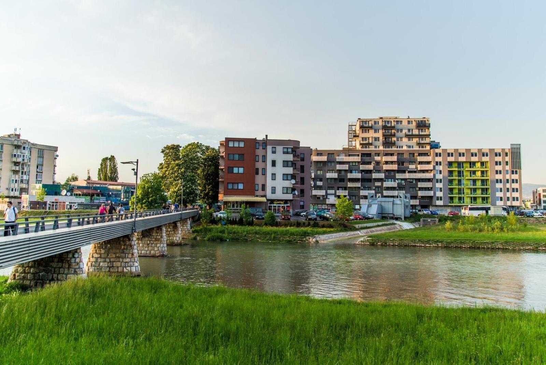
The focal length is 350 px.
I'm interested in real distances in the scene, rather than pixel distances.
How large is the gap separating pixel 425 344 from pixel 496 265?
102 ft

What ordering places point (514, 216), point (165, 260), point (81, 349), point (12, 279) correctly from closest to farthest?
1. point (81, 349)
2. point (12, 279)
3. point (165, 260)
4. point (514, 216)

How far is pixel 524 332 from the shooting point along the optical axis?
11.4 m

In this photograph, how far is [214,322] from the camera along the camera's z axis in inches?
452

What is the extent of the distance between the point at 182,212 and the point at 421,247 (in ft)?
118

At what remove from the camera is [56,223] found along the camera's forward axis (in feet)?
65.2

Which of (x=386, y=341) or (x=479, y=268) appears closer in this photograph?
(x=386, y=341)

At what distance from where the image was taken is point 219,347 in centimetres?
910

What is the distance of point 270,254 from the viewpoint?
139 ft

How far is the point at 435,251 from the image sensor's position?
47.1 metres

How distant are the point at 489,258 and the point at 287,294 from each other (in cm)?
2986

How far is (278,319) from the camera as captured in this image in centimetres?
1227

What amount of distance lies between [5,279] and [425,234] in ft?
178

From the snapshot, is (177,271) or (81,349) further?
(177,271)

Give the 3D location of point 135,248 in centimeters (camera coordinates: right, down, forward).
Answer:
(-1157, 553, 2927)

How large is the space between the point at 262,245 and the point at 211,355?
144 feet

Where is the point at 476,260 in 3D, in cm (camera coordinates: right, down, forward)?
(2214, 852, 3778)

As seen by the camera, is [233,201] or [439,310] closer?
[439,310]

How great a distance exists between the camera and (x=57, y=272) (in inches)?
802

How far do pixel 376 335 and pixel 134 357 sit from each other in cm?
725

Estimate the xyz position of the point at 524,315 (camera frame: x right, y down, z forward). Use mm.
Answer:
(10436, 5526, 14406)

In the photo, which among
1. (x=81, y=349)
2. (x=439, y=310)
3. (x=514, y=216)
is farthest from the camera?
(x=514, y=216)

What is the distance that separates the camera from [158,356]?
26.5 feet
